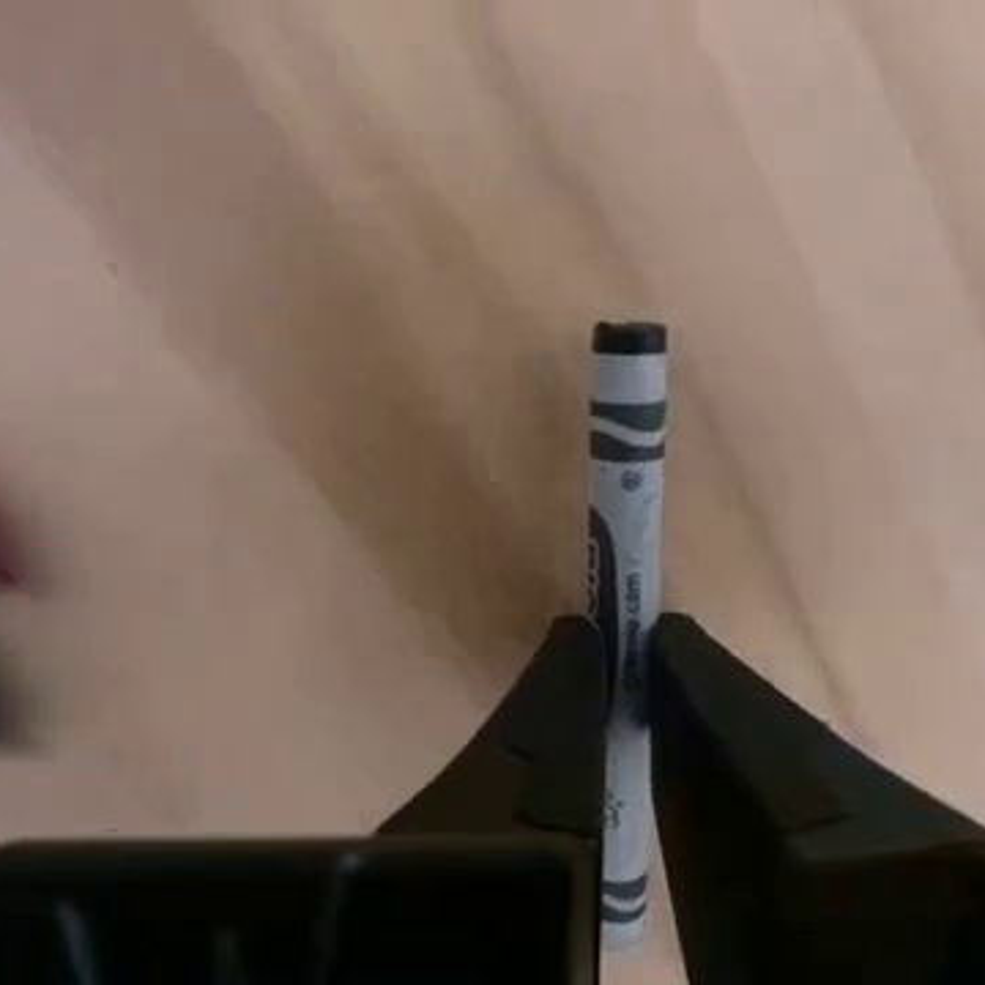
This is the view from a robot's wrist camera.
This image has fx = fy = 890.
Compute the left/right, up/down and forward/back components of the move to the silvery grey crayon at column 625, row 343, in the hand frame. Left: 0.3 cm, then up: 3.8 cm, then back: 0.2 cm
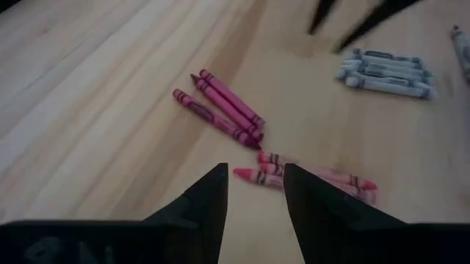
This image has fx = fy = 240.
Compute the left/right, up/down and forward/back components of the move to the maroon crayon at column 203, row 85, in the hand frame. Left: 4.1 cm, then up: 2.3 cm, then forward: 12.3 cm
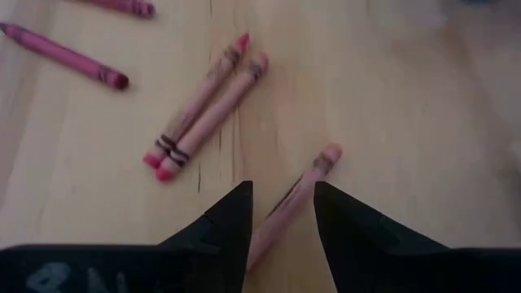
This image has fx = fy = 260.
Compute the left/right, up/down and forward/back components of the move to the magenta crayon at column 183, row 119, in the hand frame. Left: 5.0 cm, then up: 2.4 cm, then forward: 3.2 cm
